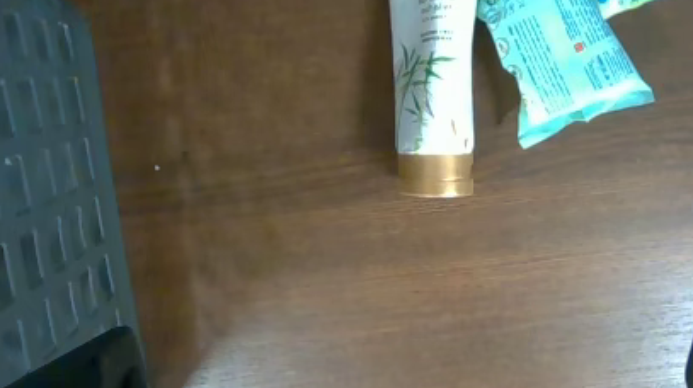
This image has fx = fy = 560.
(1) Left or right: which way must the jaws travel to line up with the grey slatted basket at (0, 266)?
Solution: Left.
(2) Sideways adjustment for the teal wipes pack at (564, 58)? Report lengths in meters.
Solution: 0.085 meters right.
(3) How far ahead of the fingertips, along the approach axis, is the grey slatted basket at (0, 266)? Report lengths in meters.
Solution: Approx. 0.125 meters.
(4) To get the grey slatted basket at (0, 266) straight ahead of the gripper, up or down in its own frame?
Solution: Down.
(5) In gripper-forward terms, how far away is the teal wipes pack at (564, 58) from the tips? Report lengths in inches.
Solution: Approx. 9.8 inches.
